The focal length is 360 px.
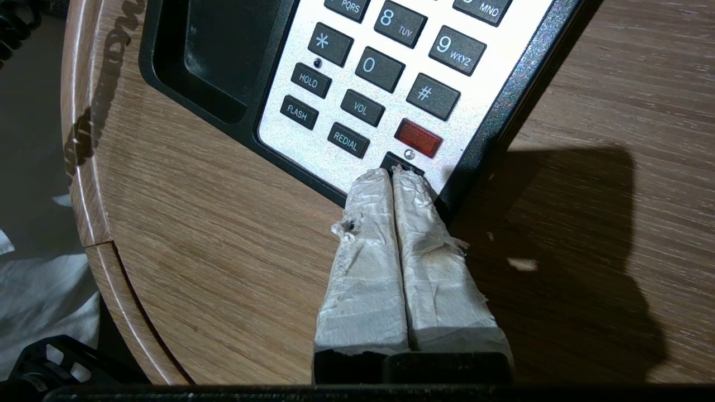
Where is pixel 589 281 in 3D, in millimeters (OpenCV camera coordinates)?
(87, 30, 134)

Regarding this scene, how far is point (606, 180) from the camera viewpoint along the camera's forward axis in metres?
0.127

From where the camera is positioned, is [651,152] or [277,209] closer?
[651,152]

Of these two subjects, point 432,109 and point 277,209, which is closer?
point 432,109

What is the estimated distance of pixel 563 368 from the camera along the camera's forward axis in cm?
14.2

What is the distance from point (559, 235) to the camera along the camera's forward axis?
0.444 feet

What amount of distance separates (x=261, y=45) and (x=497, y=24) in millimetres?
87

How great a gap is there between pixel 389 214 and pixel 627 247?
9.4 cm

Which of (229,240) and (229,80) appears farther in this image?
(229,240)

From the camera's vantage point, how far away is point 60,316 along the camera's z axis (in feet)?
1.711

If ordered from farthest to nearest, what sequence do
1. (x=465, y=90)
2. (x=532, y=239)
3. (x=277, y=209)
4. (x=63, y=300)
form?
1. (x=63, y=300)
2. (x=277, y=209)
3. (x=532, y=239)
4. (x=465, y=90)

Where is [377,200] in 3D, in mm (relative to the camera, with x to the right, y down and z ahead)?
(6, -1, 102)

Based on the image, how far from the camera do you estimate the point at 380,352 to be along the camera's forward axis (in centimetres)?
6.8

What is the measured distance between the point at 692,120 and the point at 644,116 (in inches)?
0.52

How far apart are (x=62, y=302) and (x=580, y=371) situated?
64.1 centimetres

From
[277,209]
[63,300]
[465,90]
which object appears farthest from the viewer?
[63,300]

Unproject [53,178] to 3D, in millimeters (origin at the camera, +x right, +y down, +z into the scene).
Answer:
(-428, -34, 505)

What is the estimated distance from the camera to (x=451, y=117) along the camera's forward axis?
11.1cm

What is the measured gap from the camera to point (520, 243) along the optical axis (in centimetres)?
14.1

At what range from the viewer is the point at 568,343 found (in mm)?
140

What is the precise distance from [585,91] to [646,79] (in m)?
0.018

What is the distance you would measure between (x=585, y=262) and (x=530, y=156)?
0.045 metres

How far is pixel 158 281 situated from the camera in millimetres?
204
